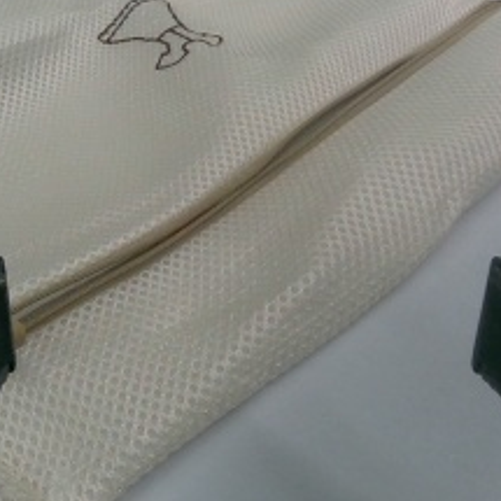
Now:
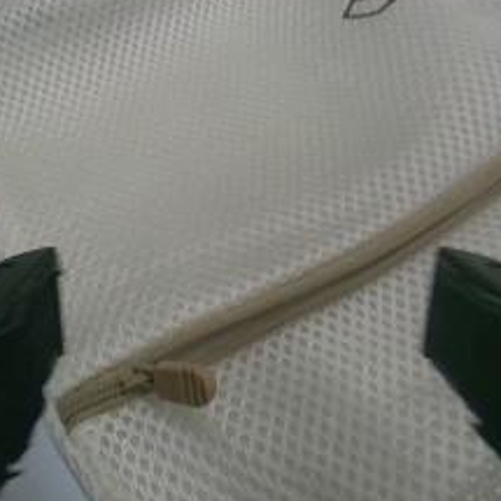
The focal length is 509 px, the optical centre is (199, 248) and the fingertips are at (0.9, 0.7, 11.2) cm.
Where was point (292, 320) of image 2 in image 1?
[101, 289]
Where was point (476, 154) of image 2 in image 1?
[248, 155]
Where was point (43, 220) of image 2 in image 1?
out of view
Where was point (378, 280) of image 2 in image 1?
[171, 253]
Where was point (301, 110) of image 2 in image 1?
[121, 139]
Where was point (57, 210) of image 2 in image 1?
out of view
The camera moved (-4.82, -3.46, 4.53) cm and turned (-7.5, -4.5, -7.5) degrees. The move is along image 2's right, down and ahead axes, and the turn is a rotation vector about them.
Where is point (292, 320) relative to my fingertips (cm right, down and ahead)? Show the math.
Match in image 1: (101, 289)
Lens distortion: small
With the camera's turn undone = (101, 289) rotated by (7.5, 4.5, 7.5) degrees = (142, 212)
Disparity in x = 142 - 292 = -150 px
Pixels from centre = 142 - 199 = -57 px
Depth = (focal length × move right - pixels from centre × move ahead) / disparity = (509 × (-4.82) - (-57) × 4.53) / (-150) = (-2453.38 - (-258.21)) / (-150) = -2195.17 / (-150) = 14.6 cm
Right of the camera = (x - centre x) × depth / focal length = (292 - 199) × 14.6 / 509 = 2.7 cm
Down from the camera = (y - centre y) × depth / focal length = (320 - 248) × 14.6 / 509 = 2.1 cm
From the fingertips = (right, down, depth) - fingertips = (2.7, 2.1, 14.6) - (0.9, 0.7, 11.2) = (1.8, 1.4, 3.4) cm
Would the fingertips close on that exact spot? no
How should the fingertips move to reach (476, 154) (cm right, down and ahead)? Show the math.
Match in image 1: (248, 155)
Lens distortion: small
With the camera's turn undone = (248, 155) rotated by (7.5, 4.5, 7.5) degrees = (308, 93)
Disparity in x = 308 - 476 = -168 px
Pixels from centre = 308 - 199 = 109 px
Depth = (focal length × move right - pixels from centre × move ahead) / disparity = (509 × (-4.82) - 109 × 4.53) / (-168) = (-2453.38 - 493.77) / (-168) = -2947.15 / (-168) = 17.5 cm
Right of the camera = (x - centre x) × depth / focal length = (476 - 199) × 17.5 / 509 = 9.5 cm
Down from the camera = (y - centre y) × depth / focal length = (154 - 248) × 17.5 / 509 = -3.2 cm
From the fingertips = (right, down, depth) - fingertips = (9.5, -3.2, 17.5) - (0.9, 0.7, 11.2) = (8.6, -3.9, 6.3) cm
Would the fingertips close on that exact spot? no
